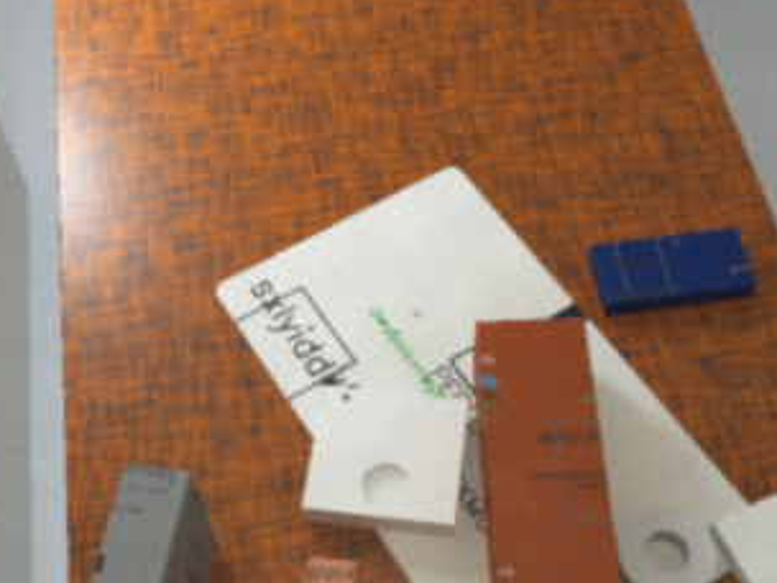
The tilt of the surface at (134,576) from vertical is 90 degrees.
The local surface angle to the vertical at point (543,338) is 90 degrees.
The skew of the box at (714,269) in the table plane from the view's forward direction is 83 degrees.
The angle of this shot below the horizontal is 56 degrees.
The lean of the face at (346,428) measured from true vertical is 90 degrees.
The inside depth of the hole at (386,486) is 6 millimeters.
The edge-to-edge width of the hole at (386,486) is 37 millimeters.
